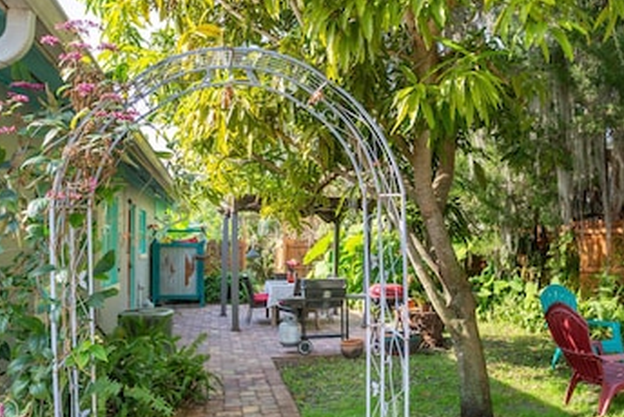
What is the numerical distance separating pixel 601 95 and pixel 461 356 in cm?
363

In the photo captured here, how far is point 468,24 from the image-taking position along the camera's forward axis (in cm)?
465

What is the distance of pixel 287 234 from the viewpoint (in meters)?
17.2

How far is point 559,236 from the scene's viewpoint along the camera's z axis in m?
9.34

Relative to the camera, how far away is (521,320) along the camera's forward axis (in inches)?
362

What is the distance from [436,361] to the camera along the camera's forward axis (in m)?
7.15

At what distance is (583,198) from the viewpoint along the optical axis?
869 cm

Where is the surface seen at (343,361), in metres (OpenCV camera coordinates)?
(0.41, 1.91, 7.42)

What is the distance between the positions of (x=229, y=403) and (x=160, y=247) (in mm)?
8938

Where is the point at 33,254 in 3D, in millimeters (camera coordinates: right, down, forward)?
(-1290, 229, 3020)

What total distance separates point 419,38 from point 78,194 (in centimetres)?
237

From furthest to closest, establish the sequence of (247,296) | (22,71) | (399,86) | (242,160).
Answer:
(247,296), (242,160), (399,86), (22,71)

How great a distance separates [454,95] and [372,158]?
1.98 ft

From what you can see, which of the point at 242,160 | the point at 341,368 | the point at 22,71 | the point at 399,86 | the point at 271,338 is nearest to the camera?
the point at 22,71

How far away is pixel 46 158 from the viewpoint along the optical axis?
2.87 meters

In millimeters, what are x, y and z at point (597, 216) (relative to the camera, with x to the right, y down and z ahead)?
(4369, 118, 8851)

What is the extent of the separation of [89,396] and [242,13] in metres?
2.88

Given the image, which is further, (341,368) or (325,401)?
(341,368)

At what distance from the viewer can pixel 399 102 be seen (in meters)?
3.34

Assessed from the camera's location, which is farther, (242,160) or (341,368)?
(341,368)

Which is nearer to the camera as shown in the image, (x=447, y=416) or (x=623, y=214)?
(x=447, y=416)

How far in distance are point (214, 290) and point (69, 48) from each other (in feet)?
40.8

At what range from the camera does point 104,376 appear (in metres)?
3.86
